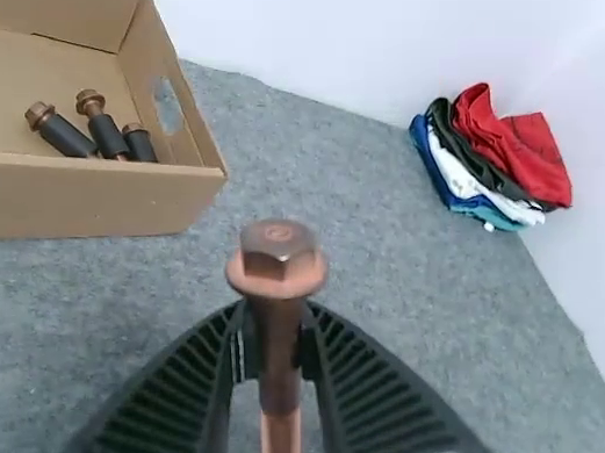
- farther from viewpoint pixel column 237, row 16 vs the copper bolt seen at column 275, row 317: Pixel column 237, row 16
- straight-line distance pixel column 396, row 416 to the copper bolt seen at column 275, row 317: 3.6 cm
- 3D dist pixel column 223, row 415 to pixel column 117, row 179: 18.2 cm
